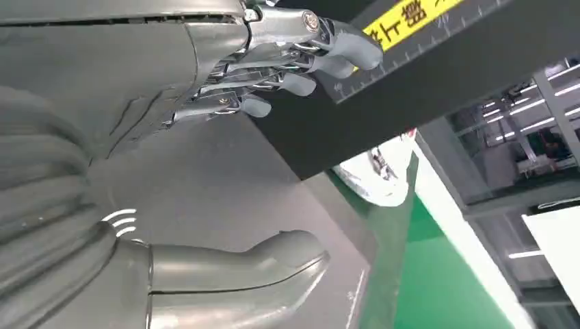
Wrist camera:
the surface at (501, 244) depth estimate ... 2932 mm
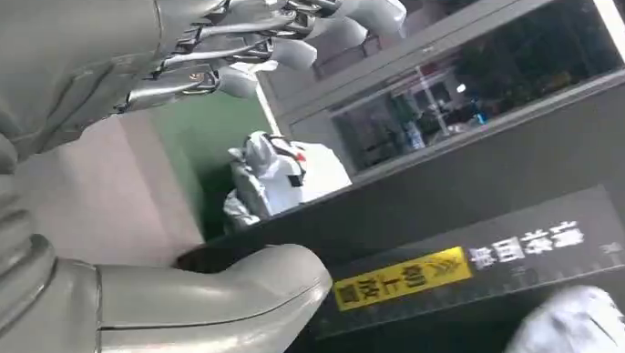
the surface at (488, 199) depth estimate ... 268 mm
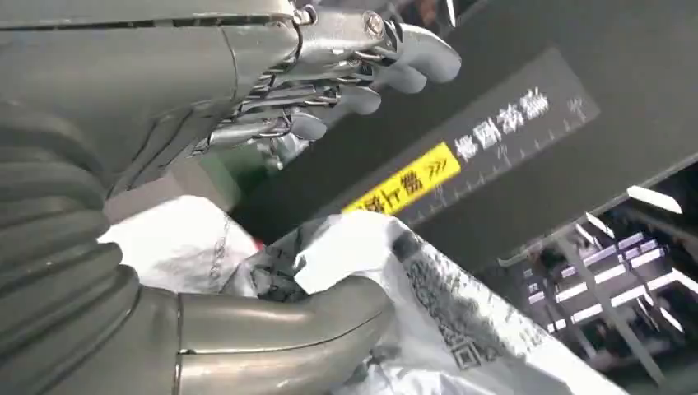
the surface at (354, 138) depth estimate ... 281 mm
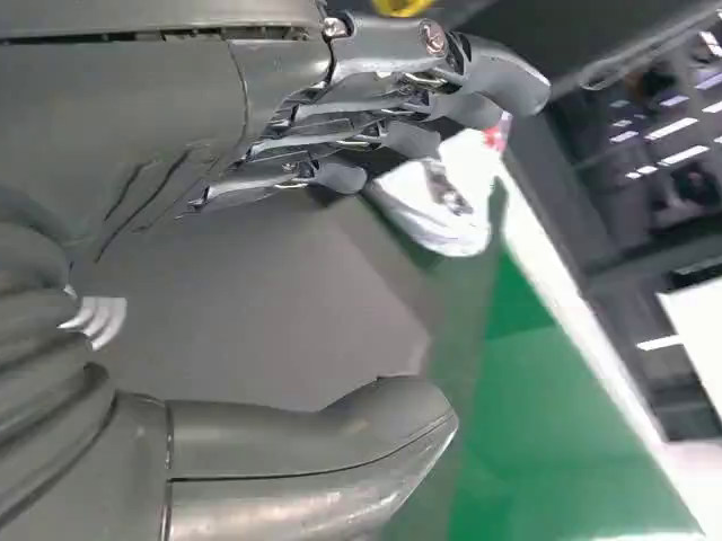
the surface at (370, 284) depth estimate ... 393 mm
